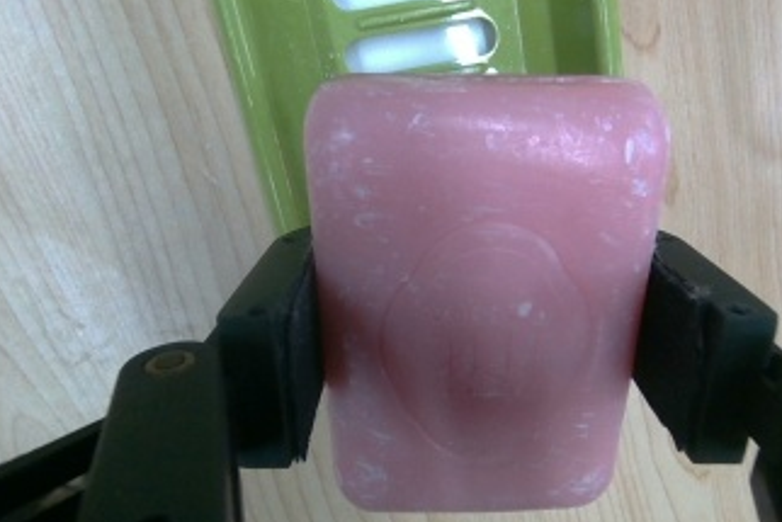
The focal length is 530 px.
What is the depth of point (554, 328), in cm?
7.1
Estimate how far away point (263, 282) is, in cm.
7.3
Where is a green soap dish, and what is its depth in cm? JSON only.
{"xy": [324, 18], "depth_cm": 13.9}
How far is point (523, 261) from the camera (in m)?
0.068
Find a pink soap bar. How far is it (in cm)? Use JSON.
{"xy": [484, 178], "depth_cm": 6.5}
